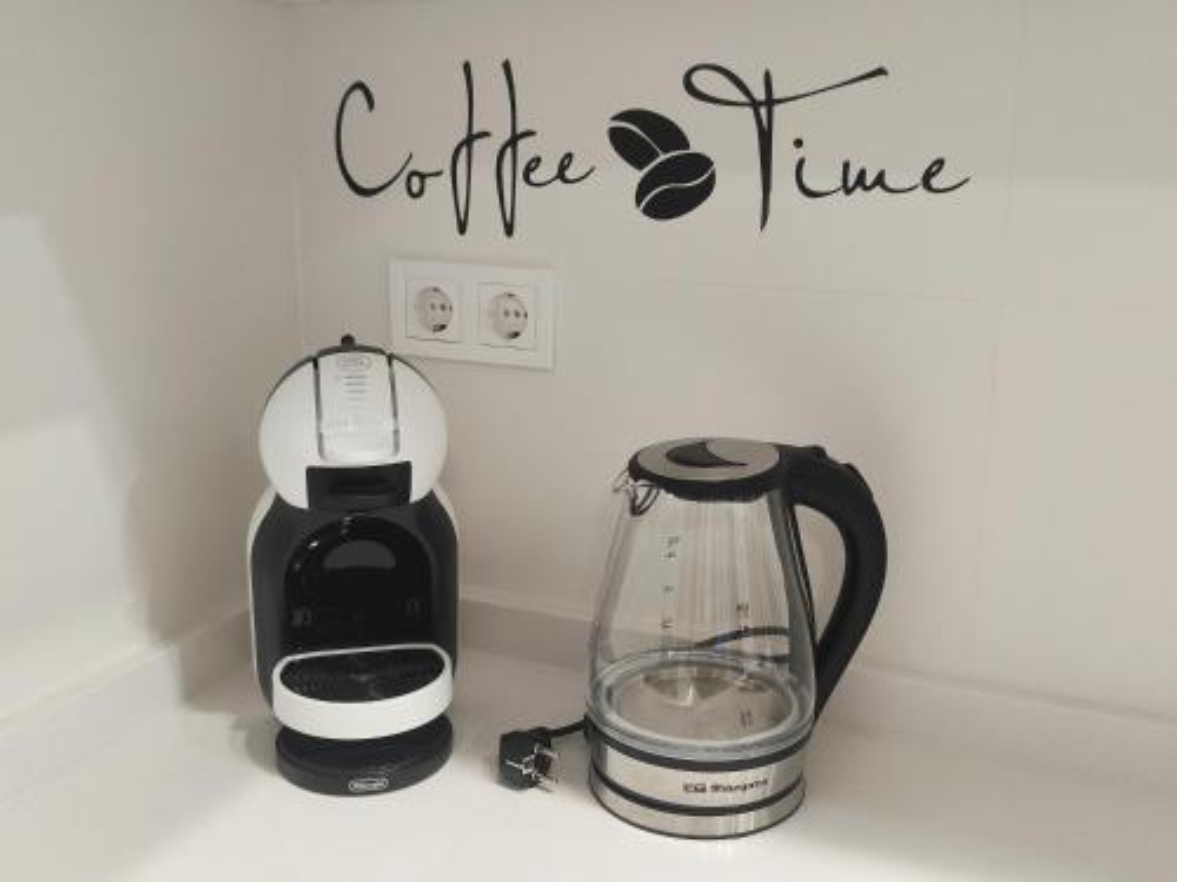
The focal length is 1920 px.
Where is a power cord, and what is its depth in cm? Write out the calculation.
Location: (530, 756)
Endpoints: (500, 779), (582, 720)
Span in the image = √((582 - 500)² + (779 - 720)²) = 101 px
Real span ≈ 7.1 cm
Distance from the camera = focal length · real span / span in the image = 1920 · 7.1 / 101 = 135.0 cm
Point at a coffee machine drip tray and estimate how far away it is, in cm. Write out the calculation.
Location: (363, 690)
Endpoints: (274, 699), (450, 683)
Span in the image = √((450 - 274)² + (699 - 683)²) = 177 px
Real span ≈ 12.4 cm
Distance from the camera = focal length · real span / span in the image = 1920 · 12.4 / 177 = 134.5 cm
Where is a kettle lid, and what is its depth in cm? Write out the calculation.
Location: (709, 466)
Endpoints: (629, 466), (777, 469)
Span in the image = √((777 - 629)² + (469 - 466)²) = 148 px
Real span ≈ 9.8 cm
Distance from the camera = focal length · real span / span in the image = 1920 · 9.8 / 148 = 127.1 cm
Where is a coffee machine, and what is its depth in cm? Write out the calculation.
Location: (356, 575)
Endpoints: (347, 339), (361, 791)
Span in the image = √((361 - 347)² + (791 - 339)²) = 452 px
Real span ≈ 31.7 cm
Distance from the camera = focal length · real span / span in the image = 1920 · 31.7 / 452 = 134.7 cm
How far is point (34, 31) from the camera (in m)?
1.28
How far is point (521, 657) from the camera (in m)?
1.54
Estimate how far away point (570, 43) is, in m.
1.41
